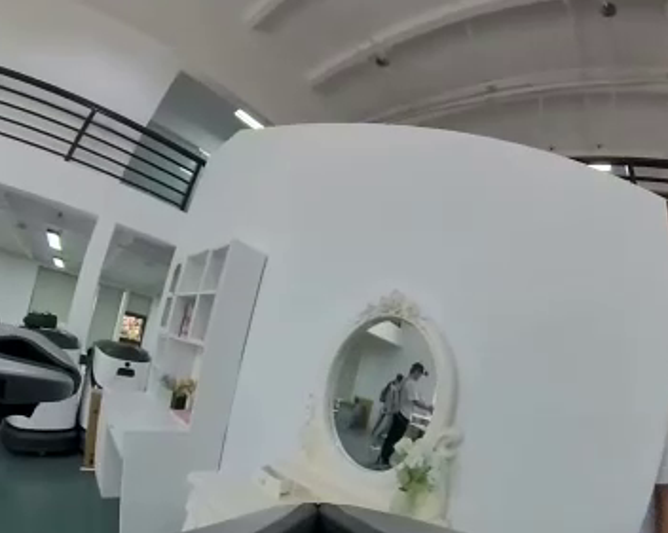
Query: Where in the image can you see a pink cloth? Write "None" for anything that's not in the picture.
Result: None
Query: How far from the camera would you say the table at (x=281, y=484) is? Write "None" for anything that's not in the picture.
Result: 2.8ft
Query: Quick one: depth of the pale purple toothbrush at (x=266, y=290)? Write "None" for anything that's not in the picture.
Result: None
